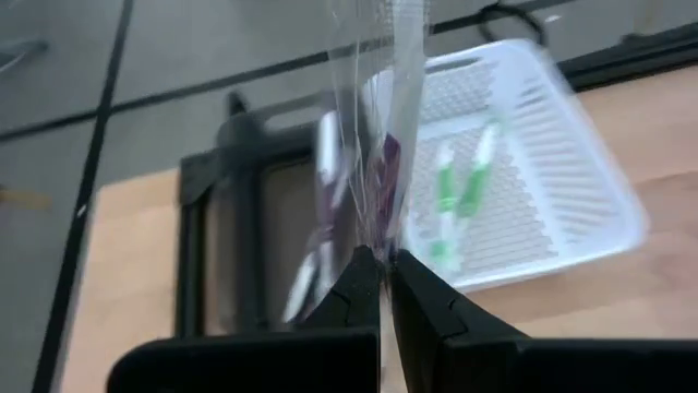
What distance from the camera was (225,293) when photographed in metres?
0.313

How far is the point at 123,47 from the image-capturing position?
195.8cm

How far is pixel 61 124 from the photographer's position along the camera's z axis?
174.2 cm

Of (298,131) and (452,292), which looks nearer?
(452,292)

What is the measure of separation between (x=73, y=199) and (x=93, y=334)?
153.4 cm

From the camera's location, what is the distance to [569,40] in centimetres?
143.9

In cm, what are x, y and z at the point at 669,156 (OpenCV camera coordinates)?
(29.4, -4.0, 32.4)

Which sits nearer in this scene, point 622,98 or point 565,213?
point 565,213

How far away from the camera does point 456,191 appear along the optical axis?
0.335 metres

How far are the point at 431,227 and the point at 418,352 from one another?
258 mm

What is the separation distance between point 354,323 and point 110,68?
2370 millimetres

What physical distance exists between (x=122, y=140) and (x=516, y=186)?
5.920 feet

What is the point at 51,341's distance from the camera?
123.0cm

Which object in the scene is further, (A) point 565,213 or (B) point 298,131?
(B) point 298,131

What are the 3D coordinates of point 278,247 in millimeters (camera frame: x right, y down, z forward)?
(-70, 45, 340)

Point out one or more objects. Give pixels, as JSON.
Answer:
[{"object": "clear wrapper", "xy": [380, 236]}]

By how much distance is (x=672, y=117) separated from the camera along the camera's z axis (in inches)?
13.43

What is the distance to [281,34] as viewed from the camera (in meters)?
1.803
